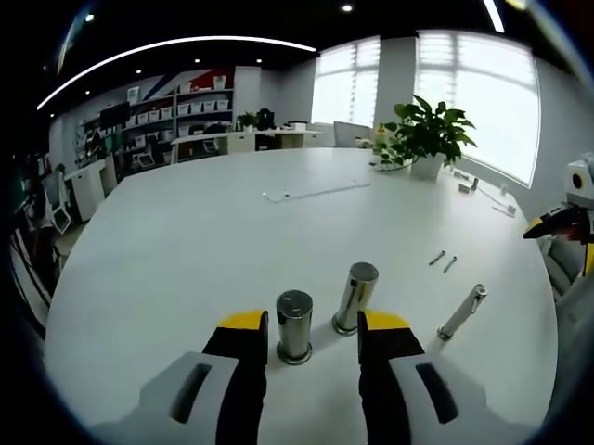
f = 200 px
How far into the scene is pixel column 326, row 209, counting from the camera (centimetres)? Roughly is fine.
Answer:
35 centimetres.
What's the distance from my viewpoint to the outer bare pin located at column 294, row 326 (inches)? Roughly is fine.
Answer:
4 inches.
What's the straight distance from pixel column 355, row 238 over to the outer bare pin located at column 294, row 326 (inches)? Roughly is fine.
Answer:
8 inches.
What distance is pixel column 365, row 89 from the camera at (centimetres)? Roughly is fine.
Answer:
268 centimetres.
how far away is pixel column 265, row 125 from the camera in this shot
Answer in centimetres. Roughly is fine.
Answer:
333 centimetres.
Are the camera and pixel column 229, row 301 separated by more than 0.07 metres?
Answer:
Yes.
